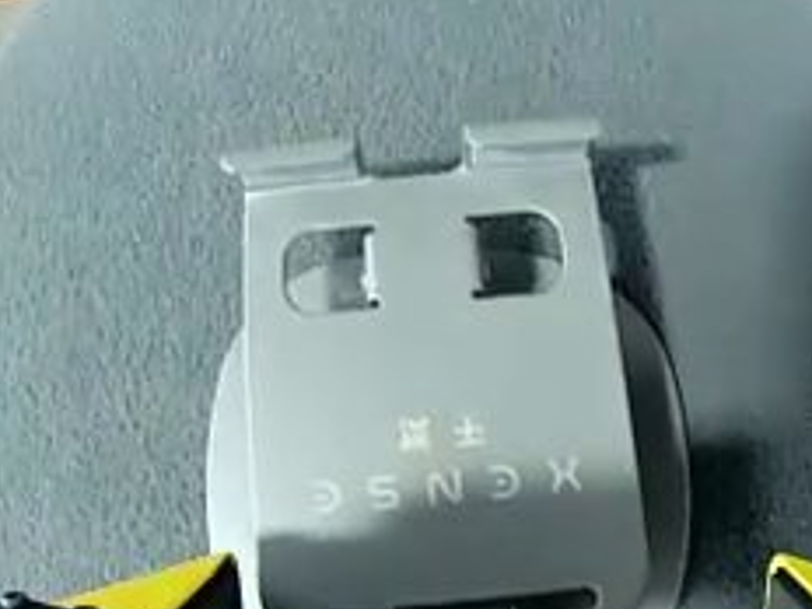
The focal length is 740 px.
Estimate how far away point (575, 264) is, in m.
0.114
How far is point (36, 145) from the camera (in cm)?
13.4
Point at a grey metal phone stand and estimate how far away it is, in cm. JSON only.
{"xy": [446, 428], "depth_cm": 10.6}
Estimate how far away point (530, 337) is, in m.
0.111
